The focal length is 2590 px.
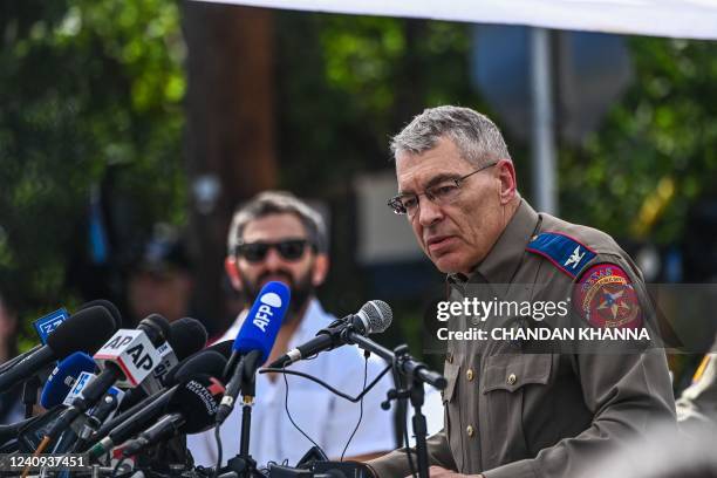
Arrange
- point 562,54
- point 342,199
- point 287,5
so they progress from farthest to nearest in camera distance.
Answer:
point 342,199, point 562,54, point 287,5

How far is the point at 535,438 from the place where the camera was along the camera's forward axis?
700 centimetres

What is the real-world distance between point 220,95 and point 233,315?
4.82 m

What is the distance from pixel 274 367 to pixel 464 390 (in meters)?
0.96

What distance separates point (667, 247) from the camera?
25.1 meters

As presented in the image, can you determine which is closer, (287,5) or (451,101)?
(287,5)

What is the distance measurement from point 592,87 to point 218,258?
169 inches

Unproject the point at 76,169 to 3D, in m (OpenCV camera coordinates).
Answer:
(-2.15, -0.53, 19.80)

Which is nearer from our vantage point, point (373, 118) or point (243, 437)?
point (243, 437)

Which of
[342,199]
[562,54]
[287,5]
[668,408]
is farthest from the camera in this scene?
[342,199]

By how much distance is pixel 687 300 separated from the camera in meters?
8.23

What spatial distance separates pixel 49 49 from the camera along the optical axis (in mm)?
19469

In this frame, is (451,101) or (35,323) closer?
(35,323)

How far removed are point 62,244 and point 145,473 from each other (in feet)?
42.9

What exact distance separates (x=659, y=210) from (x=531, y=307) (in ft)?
67.6

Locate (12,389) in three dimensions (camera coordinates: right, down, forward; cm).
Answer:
(-98, 43, 733)

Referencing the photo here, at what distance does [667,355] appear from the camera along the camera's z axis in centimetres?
729

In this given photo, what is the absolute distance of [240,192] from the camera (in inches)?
938

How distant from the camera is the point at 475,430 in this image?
733 cm

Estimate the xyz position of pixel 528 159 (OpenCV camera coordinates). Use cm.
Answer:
(179, -83, 2712)

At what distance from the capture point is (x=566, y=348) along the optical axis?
22.4ft

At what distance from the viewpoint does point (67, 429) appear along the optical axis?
657 centimetres

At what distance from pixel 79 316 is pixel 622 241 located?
564 inches
